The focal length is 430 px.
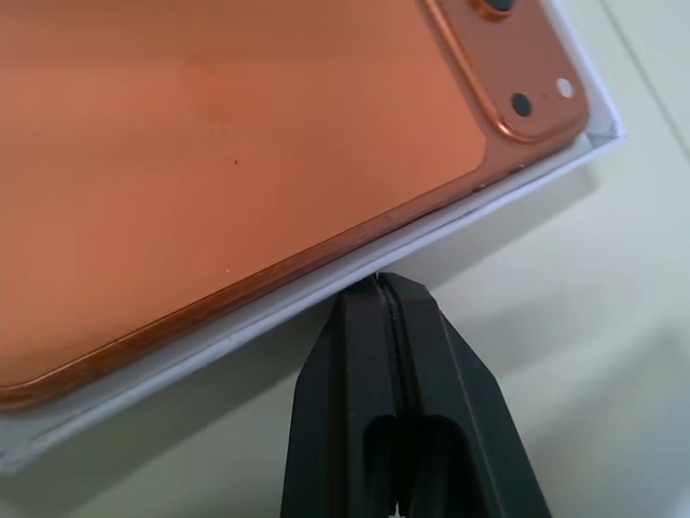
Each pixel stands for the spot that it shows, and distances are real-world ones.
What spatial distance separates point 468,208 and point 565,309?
5.4 cm

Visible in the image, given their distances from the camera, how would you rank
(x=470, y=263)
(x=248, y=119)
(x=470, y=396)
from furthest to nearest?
(x=470, y=263), (x=248, y=119), (x=470, y=396)

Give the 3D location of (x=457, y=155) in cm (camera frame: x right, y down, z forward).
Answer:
(2.7, -2.3, 9.7)

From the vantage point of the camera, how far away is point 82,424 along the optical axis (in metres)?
0.066

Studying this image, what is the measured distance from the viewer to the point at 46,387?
0.207 feet

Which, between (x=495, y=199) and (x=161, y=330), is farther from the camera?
(x=495, y=199)

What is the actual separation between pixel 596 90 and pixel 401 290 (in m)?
0.099

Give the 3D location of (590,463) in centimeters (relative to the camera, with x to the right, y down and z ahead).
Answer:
(6.8, 5.6, 11.5)

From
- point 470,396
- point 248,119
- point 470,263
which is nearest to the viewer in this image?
point 470,396

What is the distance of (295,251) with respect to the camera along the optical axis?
3.10 inches

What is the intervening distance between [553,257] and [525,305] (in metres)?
0.021

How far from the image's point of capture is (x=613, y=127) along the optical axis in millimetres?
129

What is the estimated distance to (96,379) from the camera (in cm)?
6.7

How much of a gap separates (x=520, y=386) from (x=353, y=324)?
0.068m

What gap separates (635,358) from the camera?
5.22 inches

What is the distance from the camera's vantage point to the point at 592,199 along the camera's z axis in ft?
0.471

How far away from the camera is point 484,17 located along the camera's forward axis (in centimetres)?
11.0

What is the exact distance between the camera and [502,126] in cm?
10.2

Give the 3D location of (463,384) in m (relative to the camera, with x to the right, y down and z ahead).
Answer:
(0.018, 0.019, 0.063)

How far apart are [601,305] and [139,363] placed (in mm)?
132

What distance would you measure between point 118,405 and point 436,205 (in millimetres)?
71

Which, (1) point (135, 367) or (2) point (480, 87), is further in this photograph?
(2) point (480, 87)

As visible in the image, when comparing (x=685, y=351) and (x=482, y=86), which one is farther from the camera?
(x=685, y=351)
